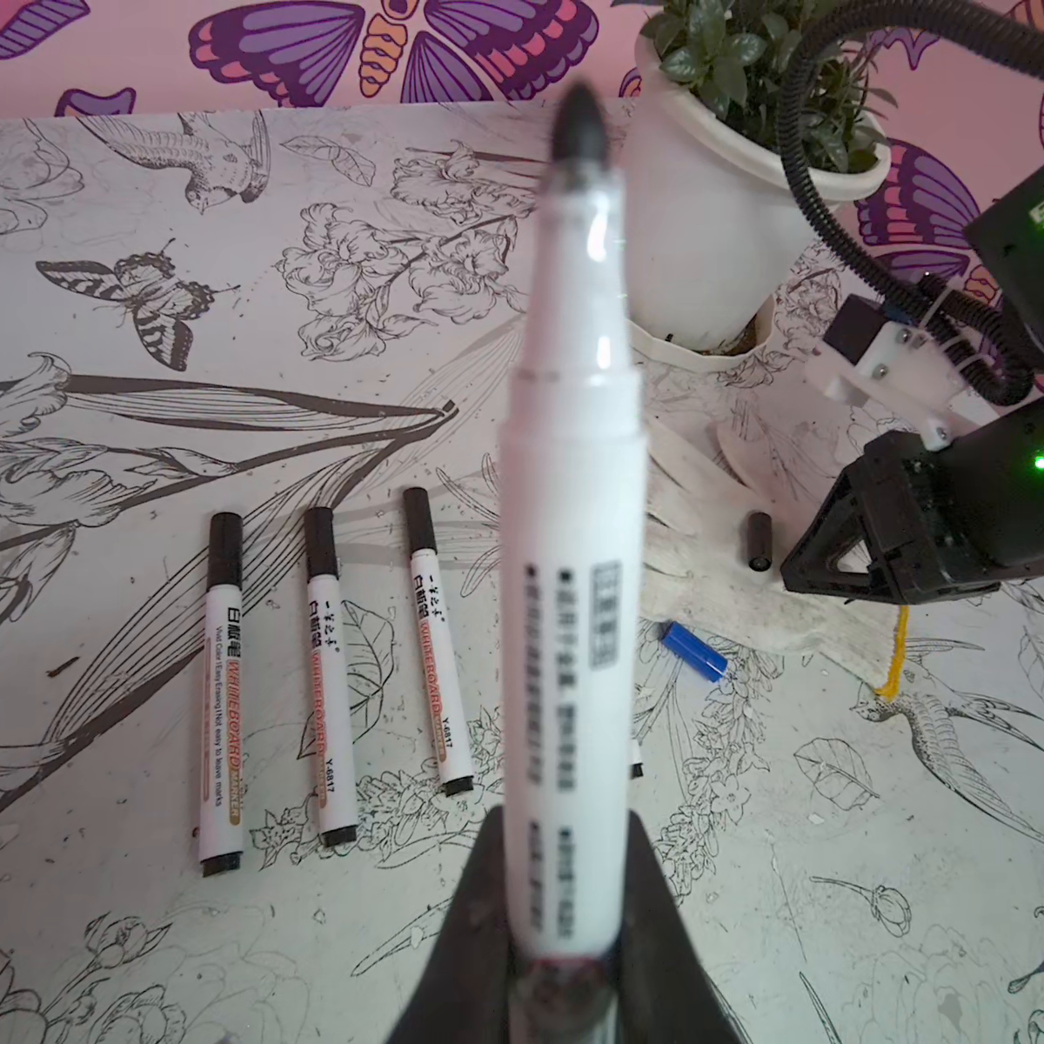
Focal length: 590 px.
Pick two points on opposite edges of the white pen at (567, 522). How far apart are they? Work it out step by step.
Physical span ≈ 1.3 cm
Edges: (500, 521), (643, 525)
Apparent span = √((643 - 500)² + (525 - 521)²) = 143 px
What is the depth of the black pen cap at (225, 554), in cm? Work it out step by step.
Physical span ≈ 3.1 cm
Edges: (225, 512), (225, 584)
Apparent span = 584 - 512 = 72 px
Distance from the camera = focal length · physical span / apparent span = 590 · 3.1 / 72 = 25.4 cm
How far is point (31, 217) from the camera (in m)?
0.32
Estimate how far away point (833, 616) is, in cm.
35.6
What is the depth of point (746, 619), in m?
0.33
